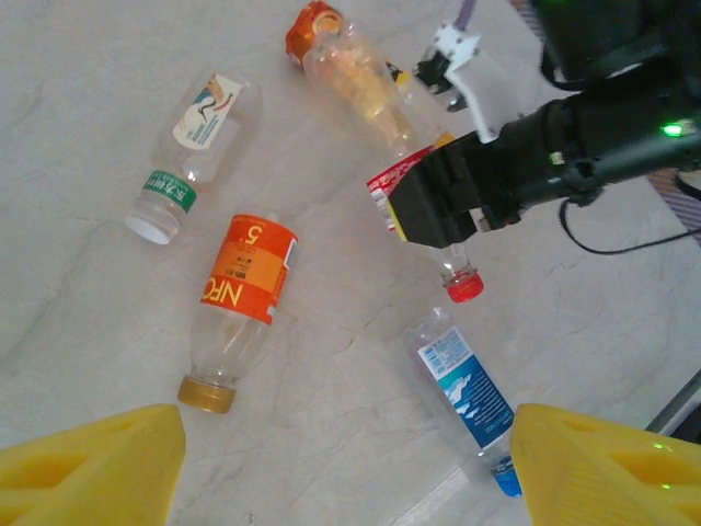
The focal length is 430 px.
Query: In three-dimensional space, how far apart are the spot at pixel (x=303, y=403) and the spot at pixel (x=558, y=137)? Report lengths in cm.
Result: 27.2 centimeters
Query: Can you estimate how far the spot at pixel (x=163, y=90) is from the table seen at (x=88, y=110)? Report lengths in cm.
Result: 7.1 centimeters
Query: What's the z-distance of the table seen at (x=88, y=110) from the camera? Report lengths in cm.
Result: 39.5 centimeters
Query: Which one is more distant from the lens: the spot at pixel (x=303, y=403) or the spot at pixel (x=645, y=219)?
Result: The spot at pixel (x=645, y=219)
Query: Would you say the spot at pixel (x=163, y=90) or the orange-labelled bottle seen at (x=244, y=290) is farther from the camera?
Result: The spot at pixel (x=163, y=90)
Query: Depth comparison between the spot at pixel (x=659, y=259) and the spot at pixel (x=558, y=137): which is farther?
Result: The spot at pixel (x=659, y=259)
